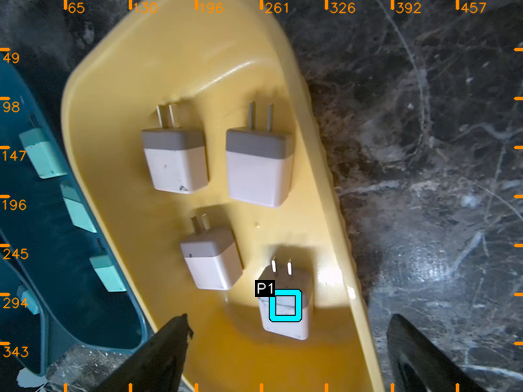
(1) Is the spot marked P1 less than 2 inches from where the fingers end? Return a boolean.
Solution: False
